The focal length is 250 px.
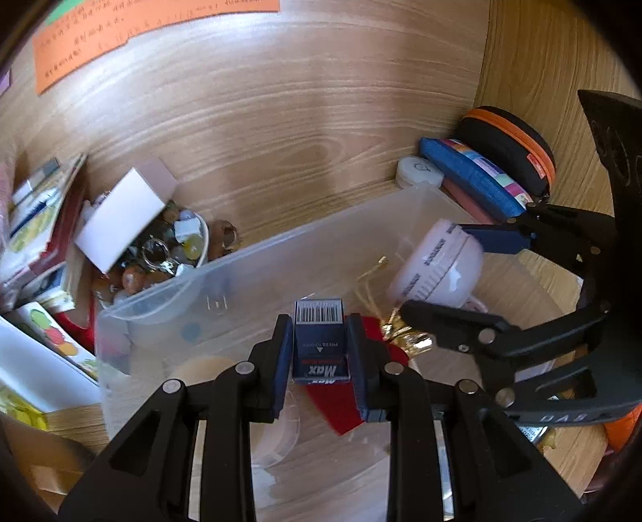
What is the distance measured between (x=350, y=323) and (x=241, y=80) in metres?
0.195

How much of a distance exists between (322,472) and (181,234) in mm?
193

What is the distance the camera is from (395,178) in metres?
0.320

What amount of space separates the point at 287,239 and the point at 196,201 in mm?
126

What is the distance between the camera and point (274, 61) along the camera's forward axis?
0.502 ft

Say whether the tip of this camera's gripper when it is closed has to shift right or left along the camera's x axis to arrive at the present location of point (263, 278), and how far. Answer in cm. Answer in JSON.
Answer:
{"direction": "left", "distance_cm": 3.7}

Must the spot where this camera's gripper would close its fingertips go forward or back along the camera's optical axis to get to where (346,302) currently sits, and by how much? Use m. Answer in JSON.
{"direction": "forward", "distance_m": 0.066}

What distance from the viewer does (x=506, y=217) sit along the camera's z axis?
21.3 cm

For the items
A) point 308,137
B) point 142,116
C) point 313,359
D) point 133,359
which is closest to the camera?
point 313,359

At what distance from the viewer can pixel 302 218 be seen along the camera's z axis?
10.65 inches

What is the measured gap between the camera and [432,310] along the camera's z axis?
10.3 centimetres

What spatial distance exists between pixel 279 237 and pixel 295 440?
0.404ft

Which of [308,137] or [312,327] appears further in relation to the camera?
[308,137]

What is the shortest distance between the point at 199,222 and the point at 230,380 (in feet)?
0.460

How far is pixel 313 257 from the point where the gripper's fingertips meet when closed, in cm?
5.0

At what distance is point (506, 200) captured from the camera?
211 millimetres

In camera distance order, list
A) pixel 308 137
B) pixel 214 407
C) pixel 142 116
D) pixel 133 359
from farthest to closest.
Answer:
pixel 308 137 → pixel 133 359 → pixel 142 116 → pixel 214 407

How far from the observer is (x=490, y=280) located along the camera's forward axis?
8.37 inches

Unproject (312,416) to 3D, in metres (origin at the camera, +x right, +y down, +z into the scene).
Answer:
(-0.005, 0.103, 0.139)

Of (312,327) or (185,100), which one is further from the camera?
(185,100)

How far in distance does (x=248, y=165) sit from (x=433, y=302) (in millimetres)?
194

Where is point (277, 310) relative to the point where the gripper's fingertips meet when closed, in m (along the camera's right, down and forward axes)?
(-0.034, 0.005, 0.060)

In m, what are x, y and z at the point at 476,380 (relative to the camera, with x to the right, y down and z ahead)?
(0.123, 0.095, 0.149)

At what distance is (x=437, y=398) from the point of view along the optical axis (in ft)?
0.213

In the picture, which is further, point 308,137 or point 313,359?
point 308,137

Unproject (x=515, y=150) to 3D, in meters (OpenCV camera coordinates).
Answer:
(0.240, -0.134, 0.210)

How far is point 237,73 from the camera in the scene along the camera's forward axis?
147mm
